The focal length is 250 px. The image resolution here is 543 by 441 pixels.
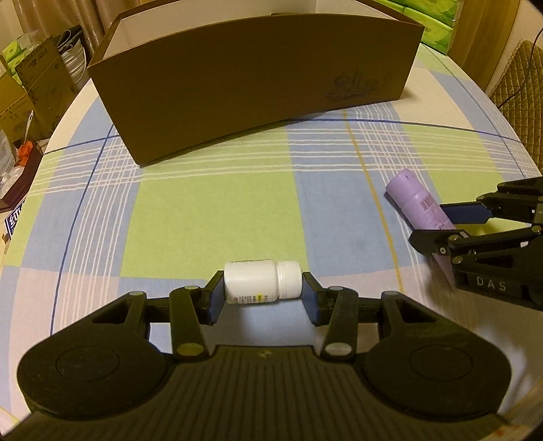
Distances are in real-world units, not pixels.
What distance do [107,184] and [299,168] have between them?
0.192m

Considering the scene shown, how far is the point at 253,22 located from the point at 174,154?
0.476 feet

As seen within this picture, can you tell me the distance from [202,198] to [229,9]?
12.91 inches

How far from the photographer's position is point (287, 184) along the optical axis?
0.214 meters

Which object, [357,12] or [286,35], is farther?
[357,12]

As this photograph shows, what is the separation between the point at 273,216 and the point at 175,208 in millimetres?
82

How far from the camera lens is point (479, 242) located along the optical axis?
110mm

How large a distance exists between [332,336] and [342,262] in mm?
115

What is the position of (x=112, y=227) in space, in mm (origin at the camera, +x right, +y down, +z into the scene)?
(-134, 11, 194)

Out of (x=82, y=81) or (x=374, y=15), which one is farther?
(x=82, y=81)

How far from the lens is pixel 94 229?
193 millimetres

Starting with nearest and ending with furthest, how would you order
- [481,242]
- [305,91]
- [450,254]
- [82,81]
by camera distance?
[481,242] → [450,254] → [305,91] → [82,81]

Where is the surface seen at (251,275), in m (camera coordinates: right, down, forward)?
(-0.008, 0.034, 0.139)

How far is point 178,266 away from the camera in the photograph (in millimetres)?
176

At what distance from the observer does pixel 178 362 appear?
0.056m

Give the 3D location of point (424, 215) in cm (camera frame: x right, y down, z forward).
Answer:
(12.4, 0.0, 17.0)

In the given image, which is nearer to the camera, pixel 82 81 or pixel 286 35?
pixel 286 35

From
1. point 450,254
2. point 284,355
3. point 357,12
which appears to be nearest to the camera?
point 284,355

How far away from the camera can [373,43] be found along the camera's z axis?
0.192 m

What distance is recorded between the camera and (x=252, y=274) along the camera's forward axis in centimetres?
14.0

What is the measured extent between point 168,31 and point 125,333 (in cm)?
41.3

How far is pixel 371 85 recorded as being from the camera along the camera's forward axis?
245 millimetres

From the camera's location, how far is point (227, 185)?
0.702 ft
